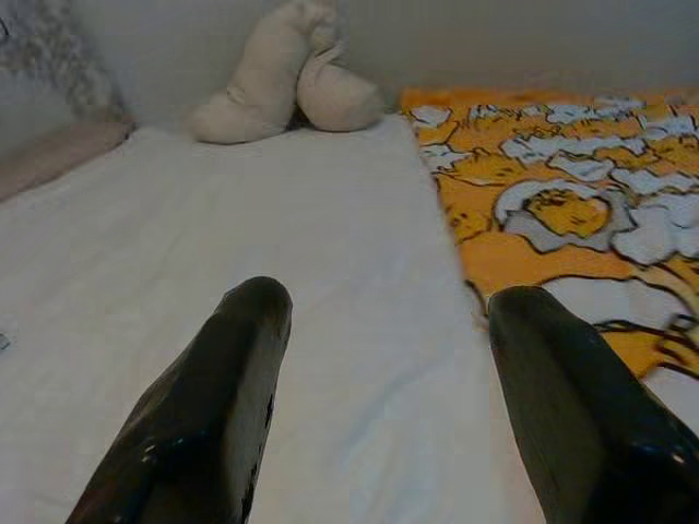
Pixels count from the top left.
- closer to viewer the surface at (185, 306) vs the surface at (22, 32): the surface at (185, 306)
- the surface at (514, 389) distance from lens: 9.3 centimeters
- excess range of the surface at (397, 249) relative to the surface at (24, 349): 12.3 centimeters
- the surface at (291, 152) camera range: 92.6 centimeters
- depth to the surface at (378, 297): 46.7 centimeters
